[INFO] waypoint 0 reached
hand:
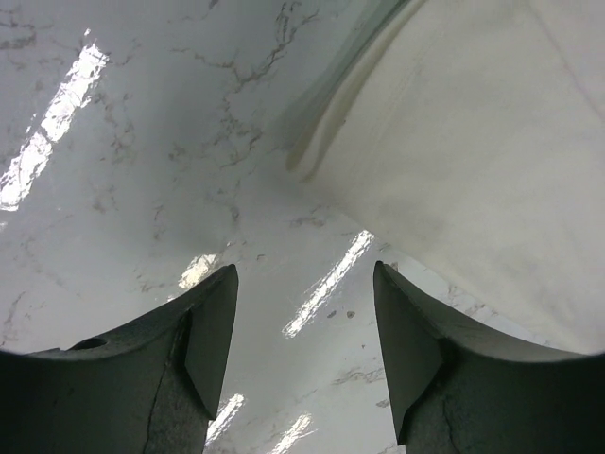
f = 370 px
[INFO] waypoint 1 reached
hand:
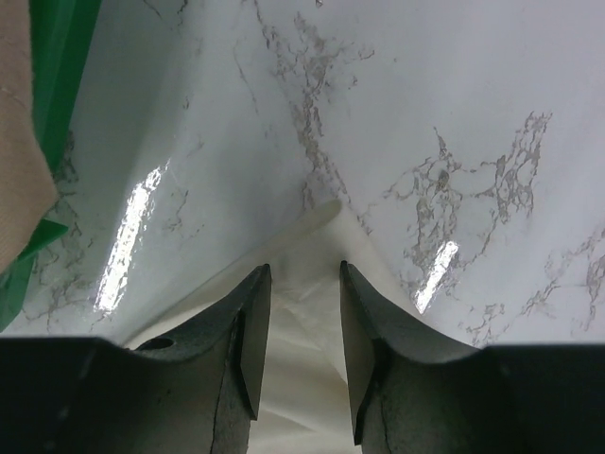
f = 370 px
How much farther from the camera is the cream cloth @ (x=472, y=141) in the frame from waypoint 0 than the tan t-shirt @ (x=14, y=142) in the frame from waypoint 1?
11.9 cm.
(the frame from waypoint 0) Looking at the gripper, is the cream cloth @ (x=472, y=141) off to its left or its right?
Right.
